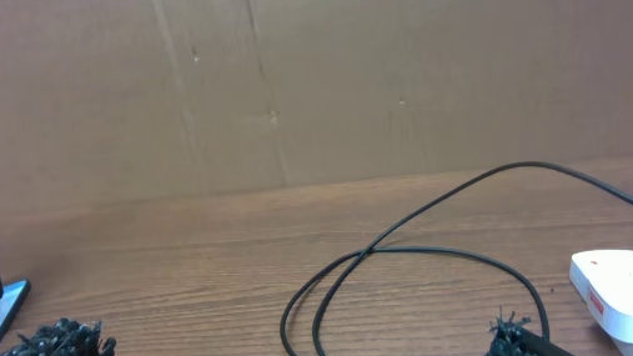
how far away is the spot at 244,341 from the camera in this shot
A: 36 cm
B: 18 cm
A
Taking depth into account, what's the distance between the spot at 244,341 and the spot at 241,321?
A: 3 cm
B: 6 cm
A
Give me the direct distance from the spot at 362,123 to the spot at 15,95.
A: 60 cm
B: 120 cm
A
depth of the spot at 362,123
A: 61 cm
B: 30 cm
A
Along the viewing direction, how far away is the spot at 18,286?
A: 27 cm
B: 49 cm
B
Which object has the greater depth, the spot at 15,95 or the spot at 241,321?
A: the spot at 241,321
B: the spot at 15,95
B
